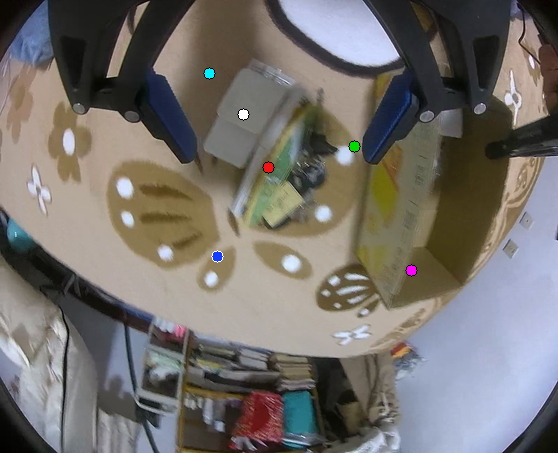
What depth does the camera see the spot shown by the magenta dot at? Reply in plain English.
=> I'd estimate 249 mm.
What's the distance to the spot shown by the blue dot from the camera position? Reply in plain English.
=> That's 277 mm.
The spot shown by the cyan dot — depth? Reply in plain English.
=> The depth is 169 mm.
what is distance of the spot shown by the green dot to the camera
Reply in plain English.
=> Depth: 223 mm.
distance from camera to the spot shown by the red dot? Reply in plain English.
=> Looks like 187 mm.
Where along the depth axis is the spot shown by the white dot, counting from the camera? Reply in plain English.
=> Close to 168 mm.
